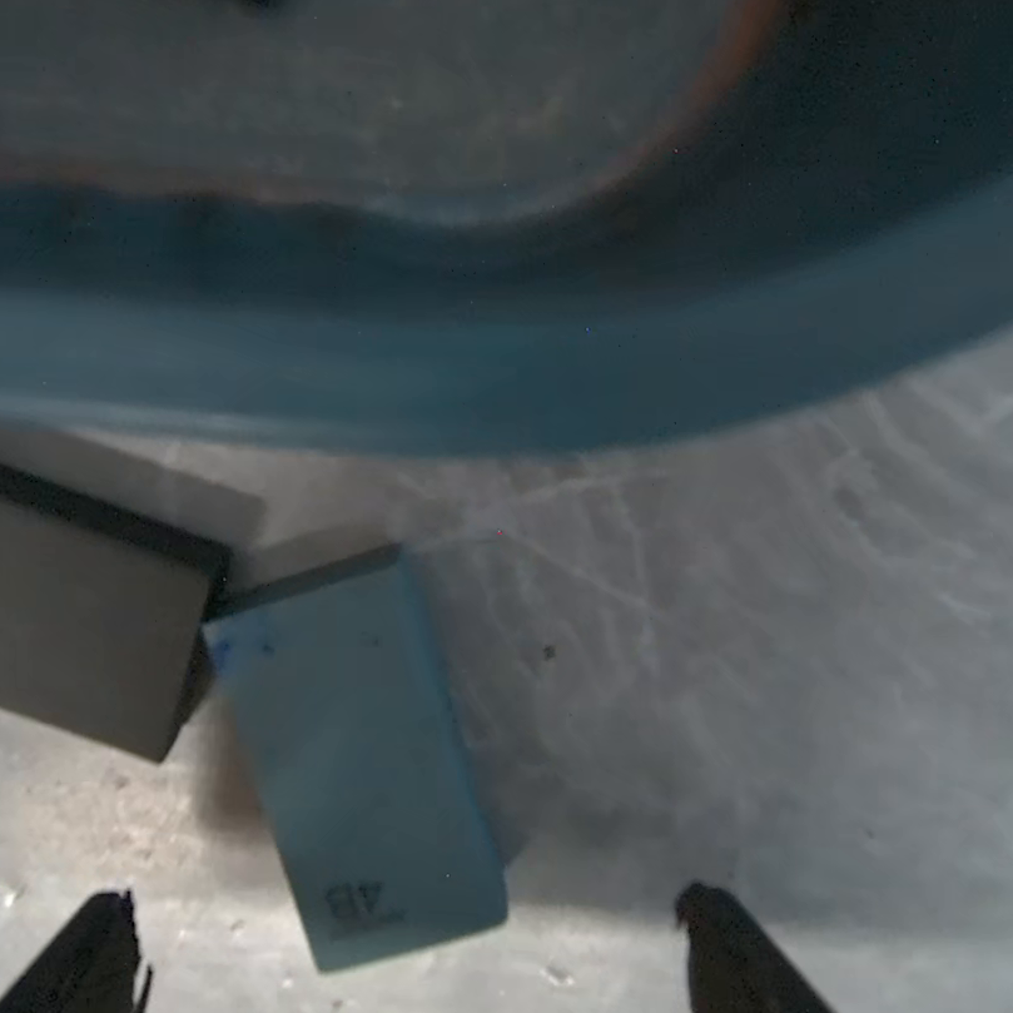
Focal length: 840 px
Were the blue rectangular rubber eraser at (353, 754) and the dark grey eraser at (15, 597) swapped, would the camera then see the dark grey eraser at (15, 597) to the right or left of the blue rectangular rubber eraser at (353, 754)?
right
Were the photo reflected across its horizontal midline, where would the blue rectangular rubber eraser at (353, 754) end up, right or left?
left
